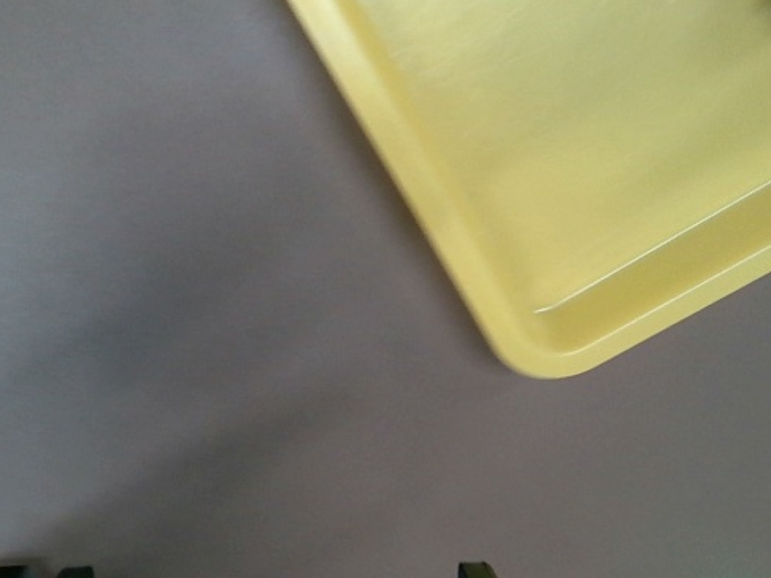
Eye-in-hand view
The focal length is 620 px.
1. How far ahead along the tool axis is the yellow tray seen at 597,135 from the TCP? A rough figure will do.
5 inches.
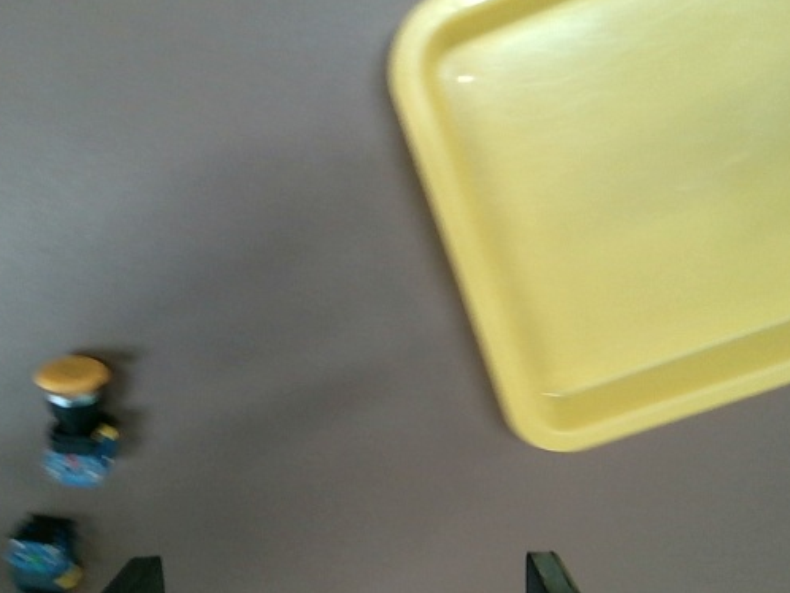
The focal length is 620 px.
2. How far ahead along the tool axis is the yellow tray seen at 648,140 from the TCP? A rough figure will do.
7 inches.
